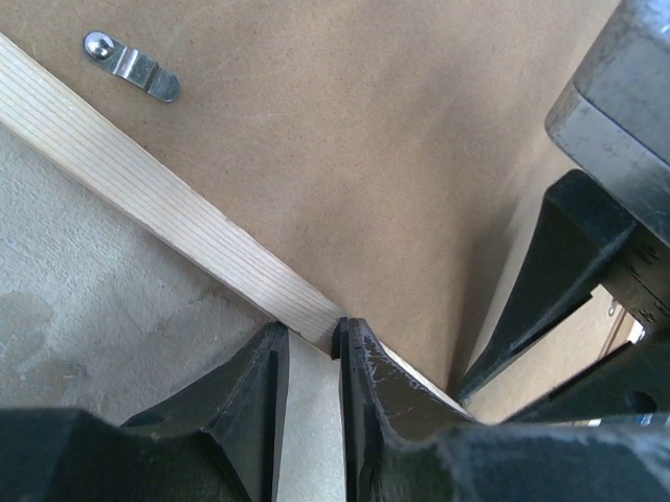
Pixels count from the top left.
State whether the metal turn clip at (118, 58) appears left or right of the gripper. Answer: left
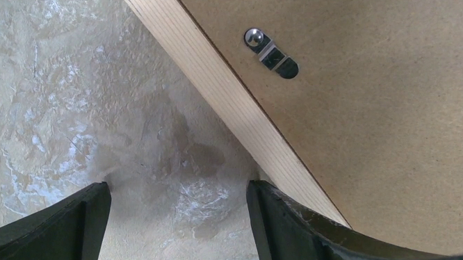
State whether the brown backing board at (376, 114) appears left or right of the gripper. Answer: right
